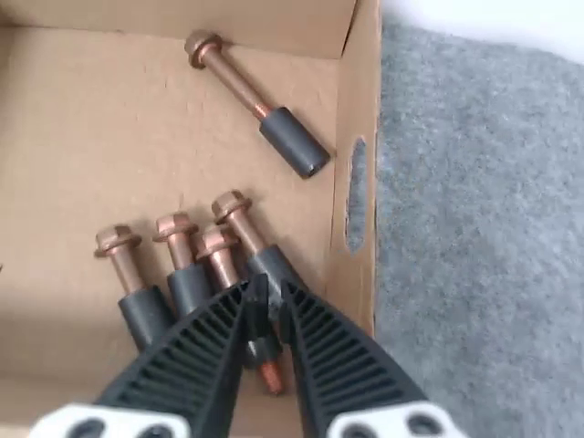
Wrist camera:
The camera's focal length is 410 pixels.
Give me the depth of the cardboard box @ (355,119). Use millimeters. 174
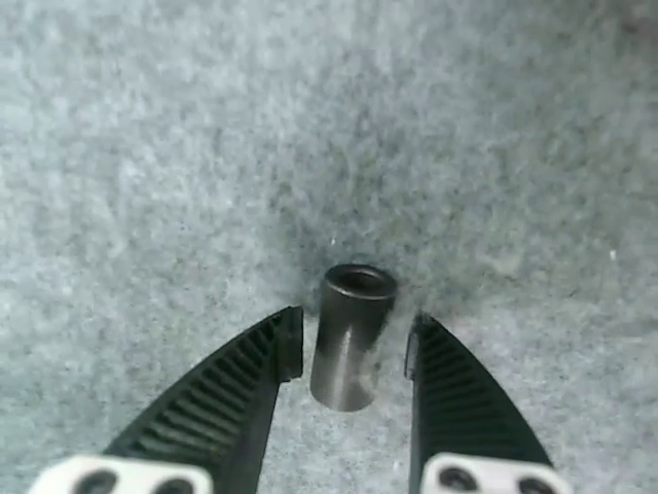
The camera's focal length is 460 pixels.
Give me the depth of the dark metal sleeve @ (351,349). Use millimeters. 111
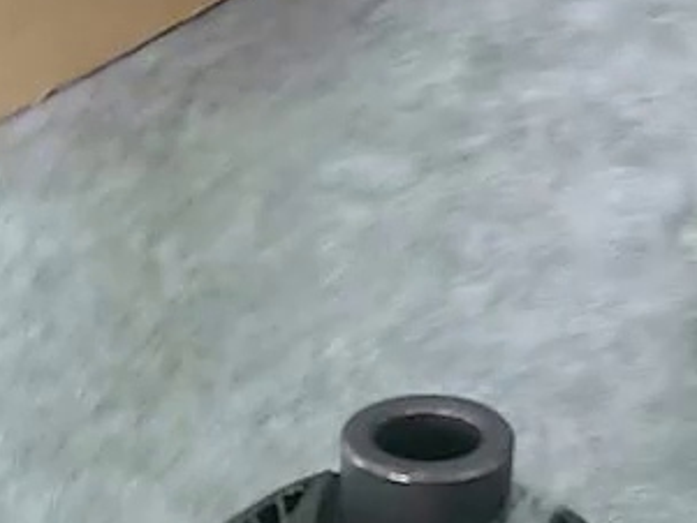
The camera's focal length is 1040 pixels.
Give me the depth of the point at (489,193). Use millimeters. 245
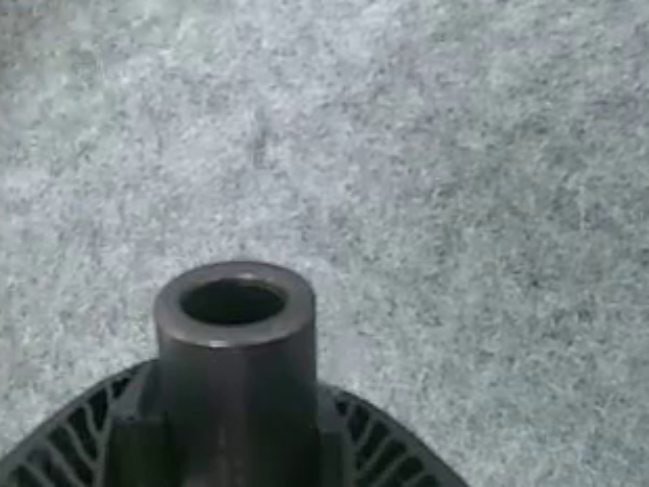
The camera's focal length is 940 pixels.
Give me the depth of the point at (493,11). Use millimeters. 240
